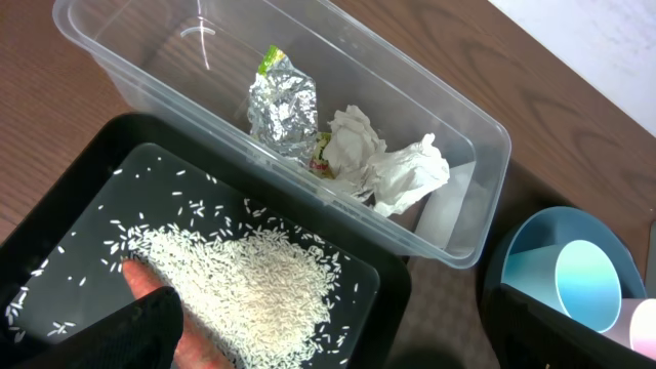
### To avoid crossing, the arm entering from the image's right edge should take which object, the light-blue cup or the foil wrapper?
the light-blue cup

### In a coordinate system for this image where y increases upward, would the foil wrapper get a lower y value than the light-blue cup?
no

### Interpolating halfway from the light-blue cup toward the foil wrapper, is the new point to the right or left of where you started?
left

### Which of the foil wrapper or the light-blue cup has the larger y coordinate if y increases downward in the image?
the light-blue cup

